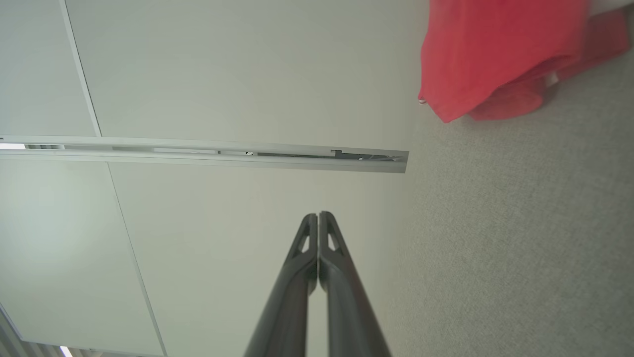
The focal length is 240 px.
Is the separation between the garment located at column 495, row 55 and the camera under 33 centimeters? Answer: yes
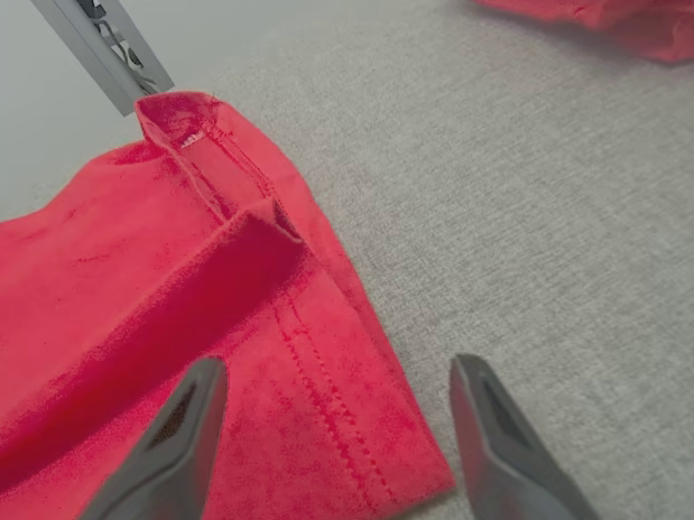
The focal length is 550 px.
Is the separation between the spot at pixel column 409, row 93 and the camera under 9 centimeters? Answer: no
